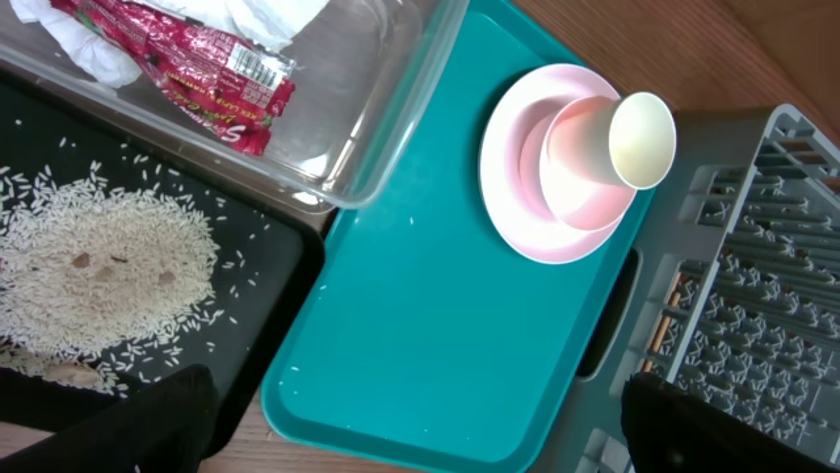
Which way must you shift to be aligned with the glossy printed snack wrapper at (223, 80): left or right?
Left
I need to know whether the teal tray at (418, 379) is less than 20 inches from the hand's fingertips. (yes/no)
Yes
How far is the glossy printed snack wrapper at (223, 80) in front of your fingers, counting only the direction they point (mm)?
Roughly 216 millimetres
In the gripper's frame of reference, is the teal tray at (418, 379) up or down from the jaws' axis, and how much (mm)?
Down 223 millimetres
